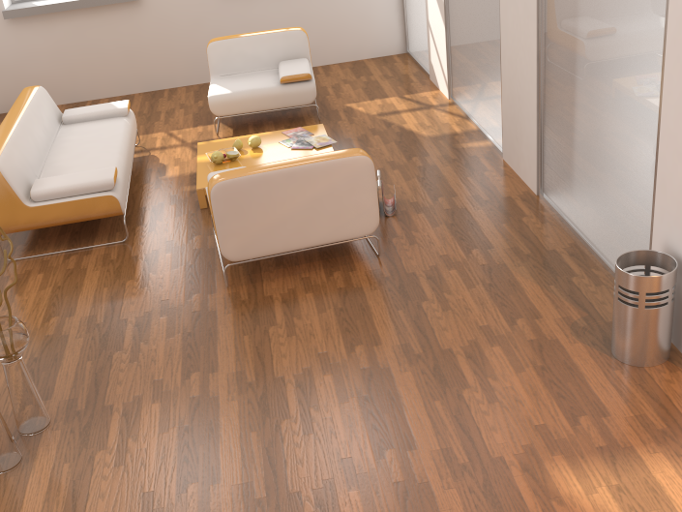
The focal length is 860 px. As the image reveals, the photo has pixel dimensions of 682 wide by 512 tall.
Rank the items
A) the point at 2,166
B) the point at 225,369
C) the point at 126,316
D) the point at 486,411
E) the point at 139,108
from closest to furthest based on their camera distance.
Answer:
1. the point at 486,411
2. the point at 225,369
3. the point at 126,316
4. the point at 2,166
5. the point at 139,108

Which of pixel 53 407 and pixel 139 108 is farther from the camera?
pixel 139 108

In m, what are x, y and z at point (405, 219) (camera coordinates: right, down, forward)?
(0.41, -0.23, 5.41)

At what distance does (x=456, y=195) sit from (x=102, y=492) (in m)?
3.14

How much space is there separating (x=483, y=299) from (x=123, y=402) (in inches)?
73.4

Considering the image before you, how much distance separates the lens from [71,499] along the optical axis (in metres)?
3.37

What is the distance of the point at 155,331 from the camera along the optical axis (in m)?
4.49

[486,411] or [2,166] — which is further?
[2,166]

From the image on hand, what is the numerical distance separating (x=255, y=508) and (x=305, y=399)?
69cm

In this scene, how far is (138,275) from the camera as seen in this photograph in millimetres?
5107

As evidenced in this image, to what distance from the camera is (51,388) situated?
4.11m

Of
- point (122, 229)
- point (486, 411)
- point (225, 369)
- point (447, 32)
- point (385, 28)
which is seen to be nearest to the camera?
point (486, 411)

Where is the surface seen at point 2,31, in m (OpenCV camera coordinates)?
(-3.35, -2.22, 8.45)

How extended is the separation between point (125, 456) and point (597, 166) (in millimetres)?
2758

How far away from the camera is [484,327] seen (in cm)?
419

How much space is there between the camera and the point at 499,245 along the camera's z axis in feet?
16.2

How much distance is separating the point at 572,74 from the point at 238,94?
10.9ft

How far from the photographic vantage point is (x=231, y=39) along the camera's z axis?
7.64m

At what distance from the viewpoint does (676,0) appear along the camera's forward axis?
3.42 metres

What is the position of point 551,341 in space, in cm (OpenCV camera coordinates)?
(98, 40, 402)

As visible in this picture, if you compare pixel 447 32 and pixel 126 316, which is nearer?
pixel 126 316

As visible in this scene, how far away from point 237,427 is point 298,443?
31 cm

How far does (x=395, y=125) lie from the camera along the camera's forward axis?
7058 mm
